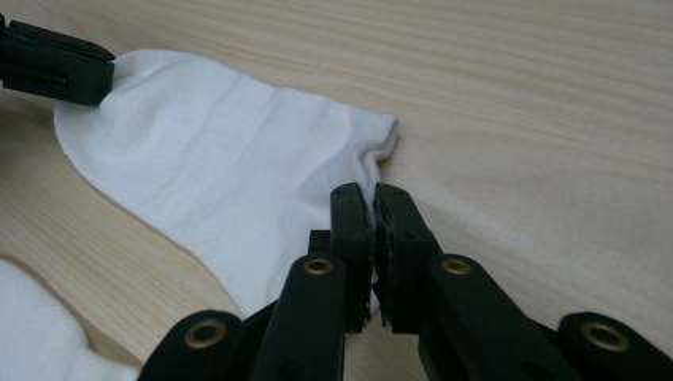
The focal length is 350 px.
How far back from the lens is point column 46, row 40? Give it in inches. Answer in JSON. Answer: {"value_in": 6.1}
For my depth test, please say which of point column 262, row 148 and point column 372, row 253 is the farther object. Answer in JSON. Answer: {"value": "point column 262, row 148"}
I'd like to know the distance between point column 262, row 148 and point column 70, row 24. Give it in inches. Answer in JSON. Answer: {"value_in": 7.5}
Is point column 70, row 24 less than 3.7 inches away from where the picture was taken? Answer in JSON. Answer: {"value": false}
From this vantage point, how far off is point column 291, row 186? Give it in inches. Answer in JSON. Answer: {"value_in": 4.8}
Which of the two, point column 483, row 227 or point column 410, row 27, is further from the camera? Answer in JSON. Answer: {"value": "point column 410, row 27"}
